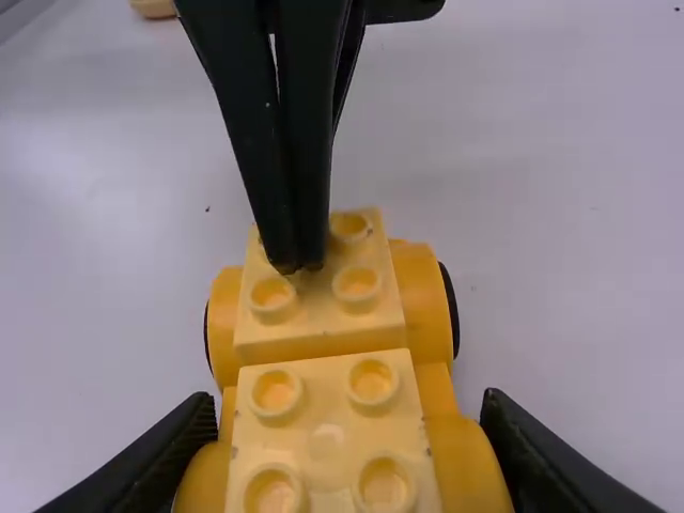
The arm brings its fingertips to the black wheel located at (451, 310) by translating the gripper one inch to the right, one inch up and one inch forward.
Looking through the camera, the studs located at (358, 284) is about three inches away.
To line up on the studs located at (358, 284), the camera view shows the gripper should go up.
